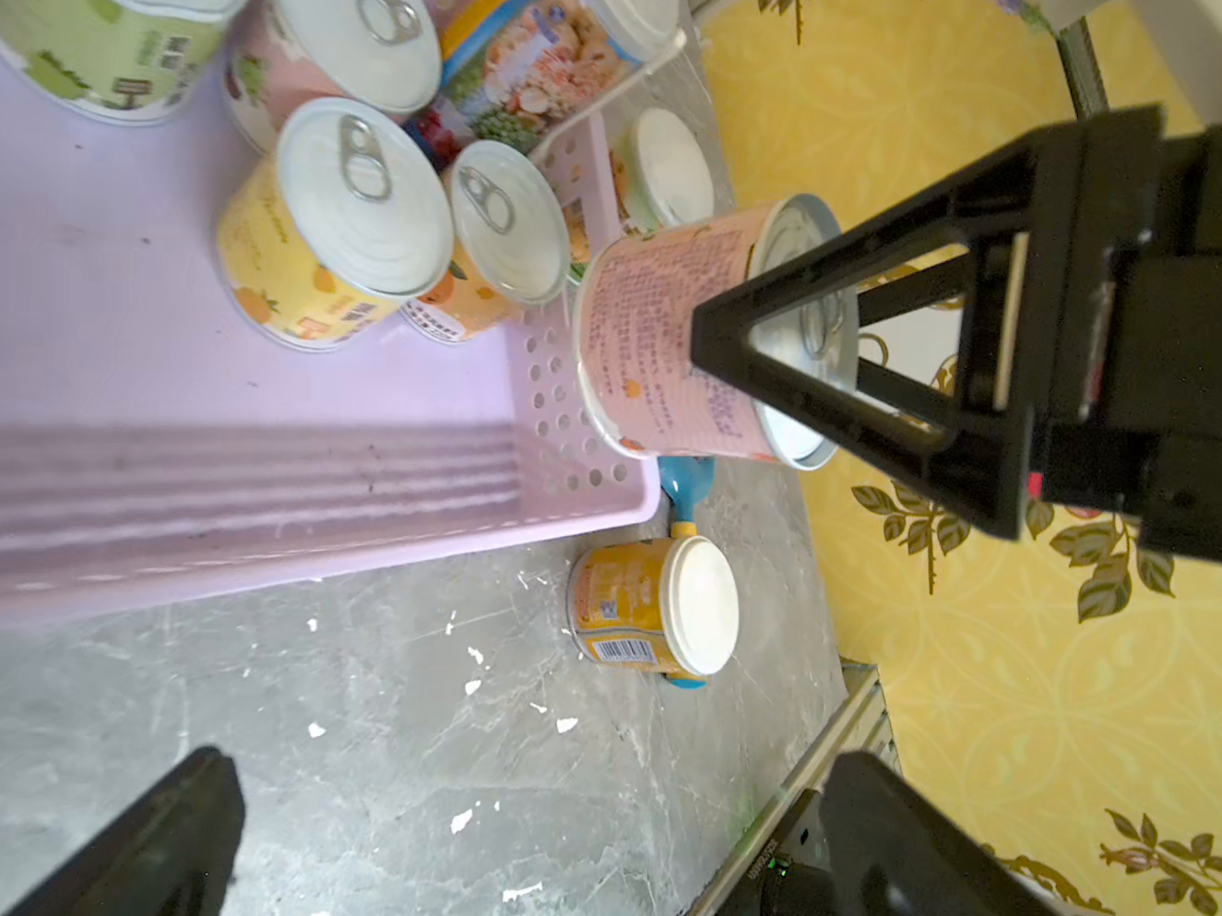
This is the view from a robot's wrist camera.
Question: Sanity check: how long is the yellow can seen at (336, 237) really (cm)? Round it. Digits only.
Answer: 9

Question: How far away does the yellow can seen at (336, 237) sit from the point where this was shot (cm)? Round it. Digits only.
Answer: 22

